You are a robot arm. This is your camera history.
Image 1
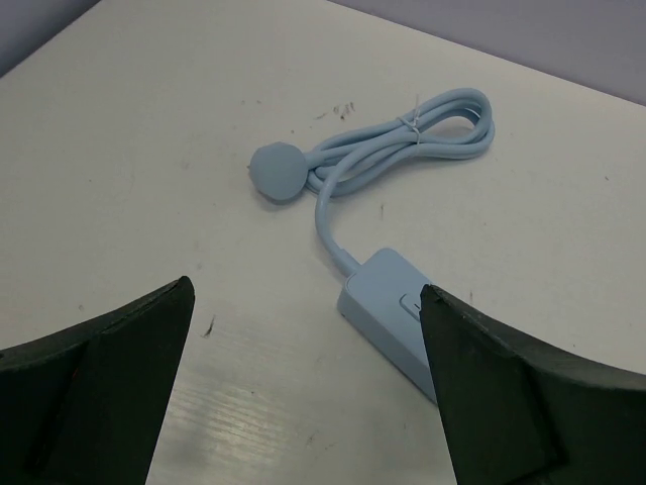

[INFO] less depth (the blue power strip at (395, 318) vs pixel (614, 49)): The blue power strip at (395, 318)
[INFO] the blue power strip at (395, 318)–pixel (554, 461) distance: 147 mm
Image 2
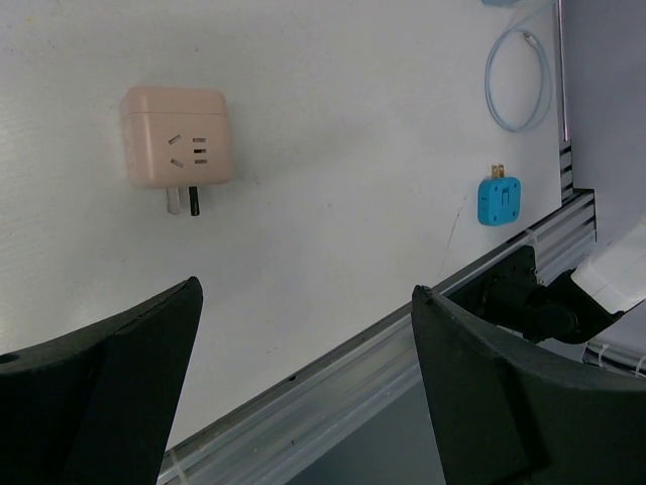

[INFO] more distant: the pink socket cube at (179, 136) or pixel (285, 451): Pixel (285, 451)
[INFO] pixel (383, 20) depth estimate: 364 mm
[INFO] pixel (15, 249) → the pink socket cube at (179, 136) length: 125 mm
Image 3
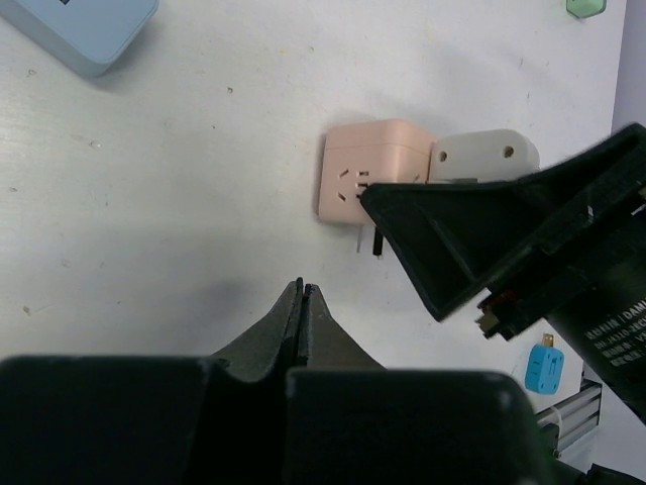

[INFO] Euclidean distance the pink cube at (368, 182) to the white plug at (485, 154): 61 mm
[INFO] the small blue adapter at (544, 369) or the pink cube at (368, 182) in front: The pink cube
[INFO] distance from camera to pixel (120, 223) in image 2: 272 mm
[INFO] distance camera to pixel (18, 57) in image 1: 316 mm
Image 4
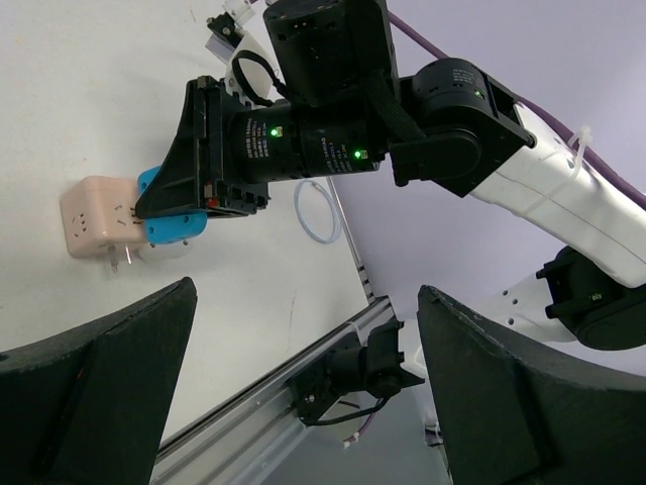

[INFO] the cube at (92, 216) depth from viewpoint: 326 mm
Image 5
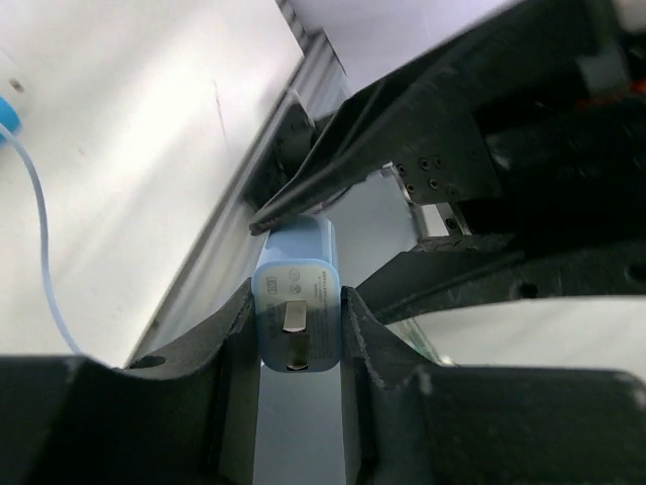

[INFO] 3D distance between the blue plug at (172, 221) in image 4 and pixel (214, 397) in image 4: 210 mm
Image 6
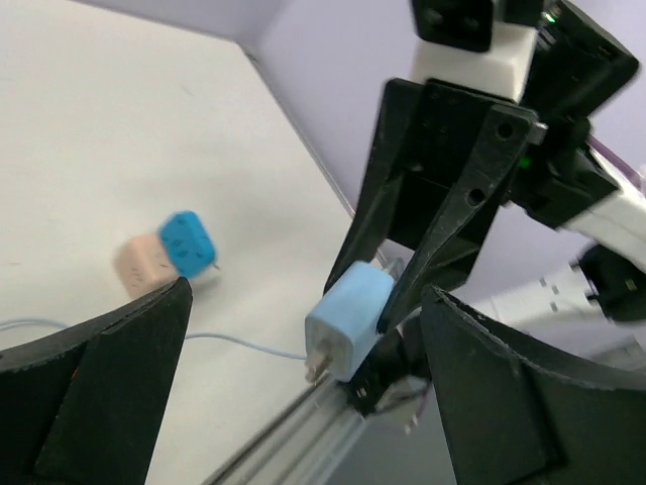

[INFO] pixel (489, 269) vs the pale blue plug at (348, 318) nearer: The pale blue plug at (348, 318)
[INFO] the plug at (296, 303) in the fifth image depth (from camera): 120 mm
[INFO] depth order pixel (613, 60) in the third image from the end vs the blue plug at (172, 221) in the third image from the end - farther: Pixel (613, 60) in the third image from the end
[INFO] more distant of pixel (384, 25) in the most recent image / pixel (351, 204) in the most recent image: Pixel (351, 204) in the most recent image
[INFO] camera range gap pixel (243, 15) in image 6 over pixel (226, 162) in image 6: 180 mm
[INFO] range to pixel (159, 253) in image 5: 385 mm
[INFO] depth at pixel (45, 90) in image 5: 309 mm
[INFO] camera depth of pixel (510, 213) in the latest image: 758 mm
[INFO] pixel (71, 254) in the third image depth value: 175 mm
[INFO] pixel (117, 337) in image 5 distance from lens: 343 mm
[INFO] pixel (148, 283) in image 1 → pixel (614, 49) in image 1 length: 497 mm
